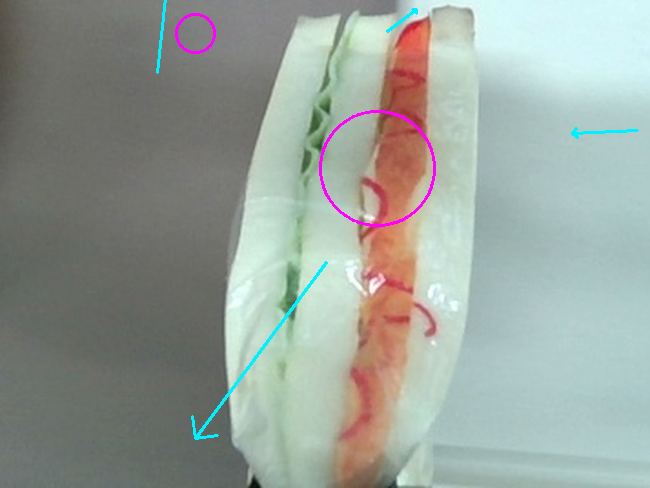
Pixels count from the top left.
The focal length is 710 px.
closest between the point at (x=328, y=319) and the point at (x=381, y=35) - the point at (x=328, y=319)
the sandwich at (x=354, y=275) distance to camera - 120 mm
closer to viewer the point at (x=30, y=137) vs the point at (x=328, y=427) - the point at (x=328, y=427)
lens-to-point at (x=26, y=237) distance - 326 mm
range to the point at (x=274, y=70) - 286 mm
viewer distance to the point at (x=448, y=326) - 122 mm
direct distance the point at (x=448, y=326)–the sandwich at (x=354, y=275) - 19 mm
